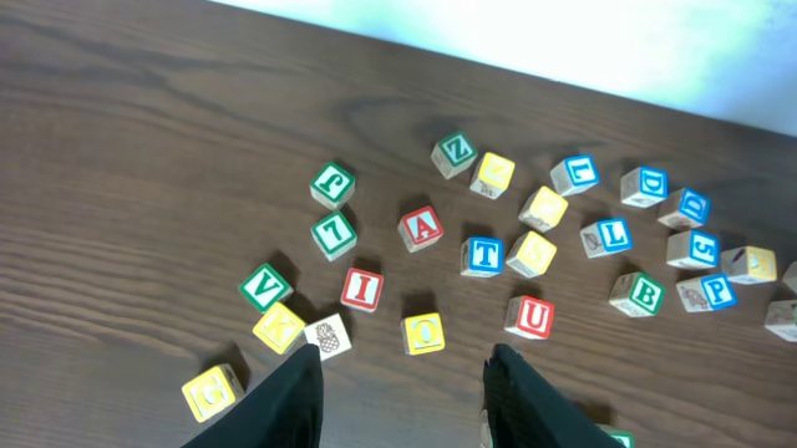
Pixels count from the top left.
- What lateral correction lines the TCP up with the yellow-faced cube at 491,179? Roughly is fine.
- 3 in right.
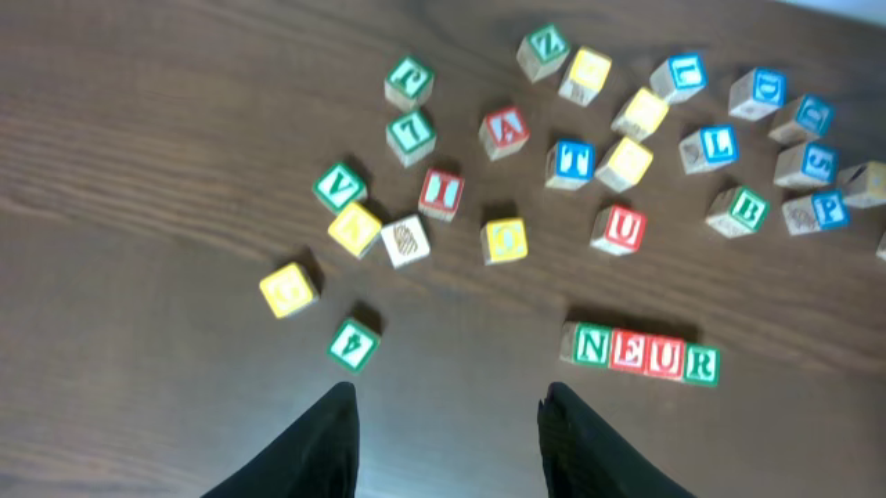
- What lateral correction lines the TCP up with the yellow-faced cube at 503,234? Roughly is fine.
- 2 in right.
